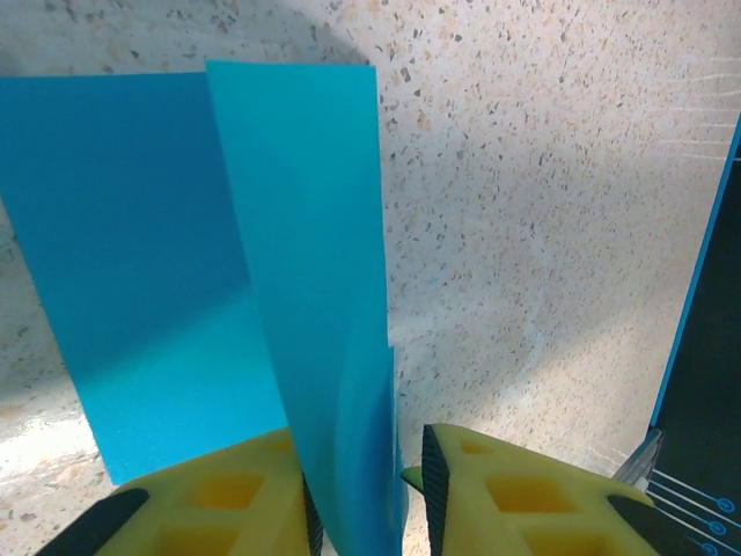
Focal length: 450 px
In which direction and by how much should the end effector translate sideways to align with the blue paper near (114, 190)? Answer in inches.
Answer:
It's 2.2 in to the left.
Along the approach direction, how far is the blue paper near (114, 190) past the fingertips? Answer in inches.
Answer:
0.9 in more.
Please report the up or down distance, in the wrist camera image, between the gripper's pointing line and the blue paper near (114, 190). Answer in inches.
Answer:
You need 1.8 in up.
